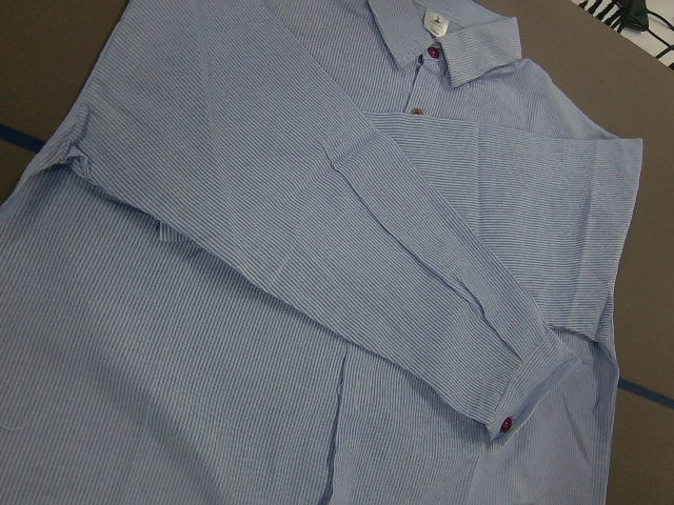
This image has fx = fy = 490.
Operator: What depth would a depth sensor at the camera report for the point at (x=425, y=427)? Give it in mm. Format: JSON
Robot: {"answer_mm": 401}
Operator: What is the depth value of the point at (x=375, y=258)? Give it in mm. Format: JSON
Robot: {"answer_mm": 408}
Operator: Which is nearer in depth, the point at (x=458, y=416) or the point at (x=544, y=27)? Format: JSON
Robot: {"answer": "point at (x=458, y=416)"}
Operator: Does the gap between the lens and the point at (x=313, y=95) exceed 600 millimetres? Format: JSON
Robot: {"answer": false}
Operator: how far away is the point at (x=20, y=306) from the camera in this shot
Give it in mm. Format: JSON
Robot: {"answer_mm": 314}
